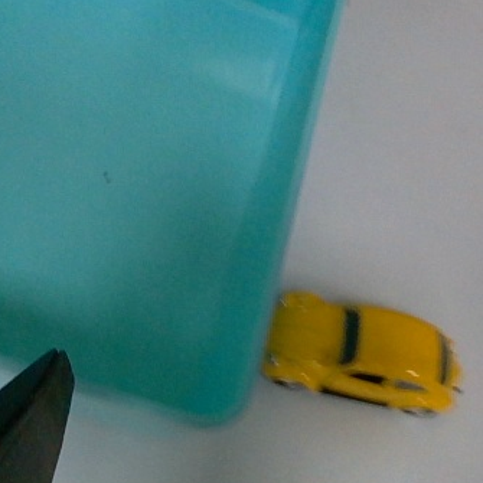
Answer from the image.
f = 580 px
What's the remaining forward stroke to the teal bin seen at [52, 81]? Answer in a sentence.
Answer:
The forward distance from the fingertips along the gripper's axis to the teal bin seen at [52, 81] is 11.3 in.
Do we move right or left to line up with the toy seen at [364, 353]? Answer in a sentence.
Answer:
Relative to the gripper, the toy seen at [364, 353] is on the right.
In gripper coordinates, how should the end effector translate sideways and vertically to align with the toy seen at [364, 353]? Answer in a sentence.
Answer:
The in-plane displacement from the gripper axis to the toy seen at [364, 353] amounts to 1.9 in to the right and 4.7 in down.
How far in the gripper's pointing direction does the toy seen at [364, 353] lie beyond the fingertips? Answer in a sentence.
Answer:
Along the gripper's pointing direction, the toy seen at [364, 353] lies ahead of the fingertips by 5.2 in.
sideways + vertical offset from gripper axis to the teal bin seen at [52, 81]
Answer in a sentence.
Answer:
To center the teal bin seen at [52, 81] on the tool axis, the gripper moves 5.1 in to the left and 1.2 in down.
